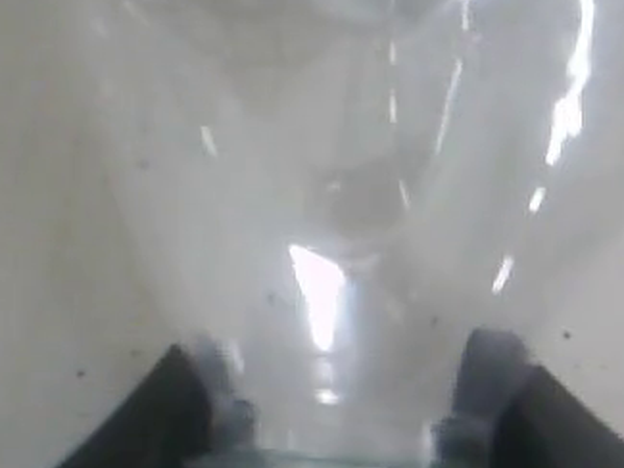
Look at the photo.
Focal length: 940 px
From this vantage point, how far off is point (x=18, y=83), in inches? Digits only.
5.1

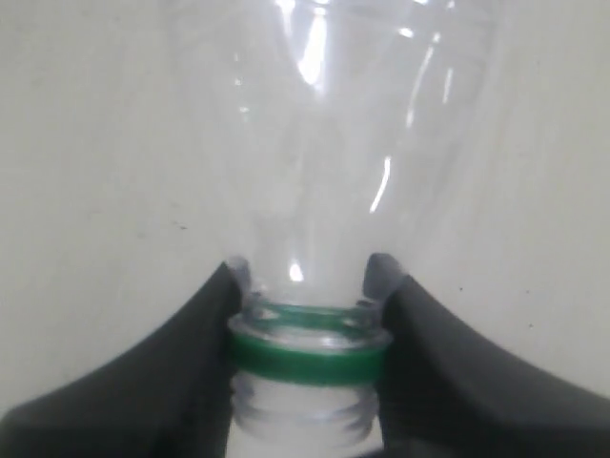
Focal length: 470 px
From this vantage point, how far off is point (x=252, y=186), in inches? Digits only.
7.7

